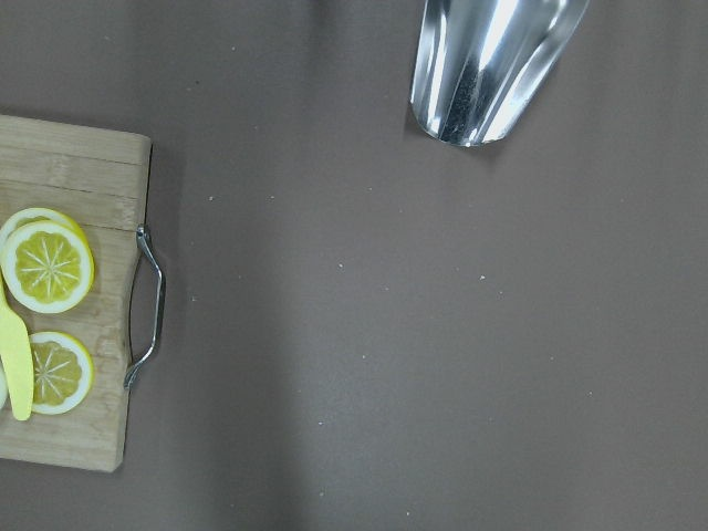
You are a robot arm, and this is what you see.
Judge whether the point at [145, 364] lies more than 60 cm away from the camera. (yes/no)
no
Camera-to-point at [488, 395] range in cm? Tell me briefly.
38.2 cm or so.
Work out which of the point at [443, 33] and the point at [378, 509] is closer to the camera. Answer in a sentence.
The point at [443, 33] is closest.
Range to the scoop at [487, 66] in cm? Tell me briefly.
Depth: 33.3 cm.
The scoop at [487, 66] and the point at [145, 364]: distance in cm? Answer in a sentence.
They're about 31.6 cm apart.
